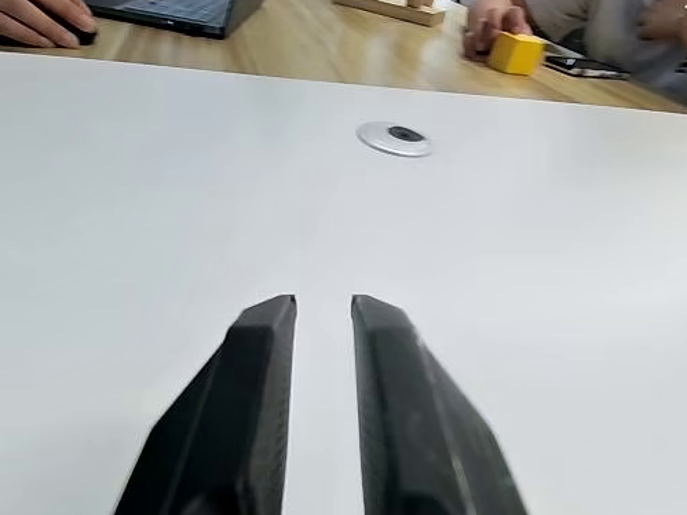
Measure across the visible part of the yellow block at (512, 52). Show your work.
Actual size ≈ 6.5 cm
Edges: (493, 49), (542, 59)
Size in pixels = √((542 − 493)² + (59 − 49)²) = 50 px
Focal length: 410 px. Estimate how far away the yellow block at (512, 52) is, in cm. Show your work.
Depth = focal length × actual size ÷ size in pixels = 410 × 6.5 ÷ 50 = 53.3 cm
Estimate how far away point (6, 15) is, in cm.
33.8
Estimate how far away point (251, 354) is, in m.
0.070
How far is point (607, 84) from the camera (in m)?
0.596
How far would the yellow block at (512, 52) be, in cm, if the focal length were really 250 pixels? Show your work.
Depth = focal length × actual size ÷ size in pixels = 250 × 6.5 ÷ 50 = 32.5 cm
